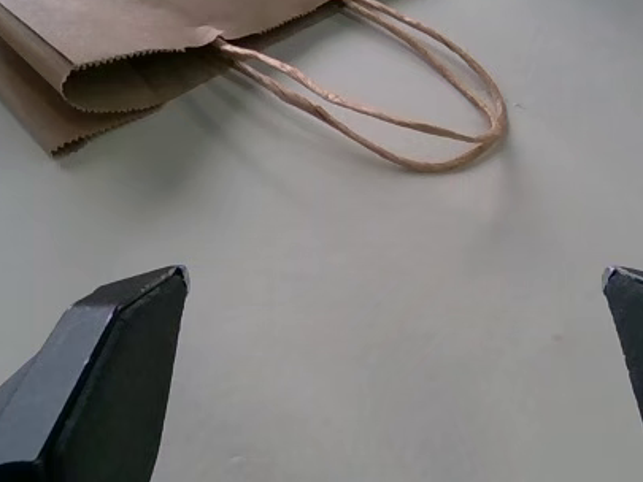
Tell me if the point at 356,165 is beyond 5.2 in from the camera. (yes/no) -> yes
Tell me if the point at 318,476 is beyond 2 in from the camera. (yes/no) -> yes
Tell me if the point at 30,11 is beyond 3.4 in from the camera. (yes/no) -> yes
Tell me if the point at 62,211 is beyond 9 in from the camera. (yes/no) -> no
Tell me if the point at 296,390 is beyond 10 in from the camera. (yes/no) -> no
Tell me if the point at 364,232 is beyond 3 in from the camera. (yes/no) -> yes
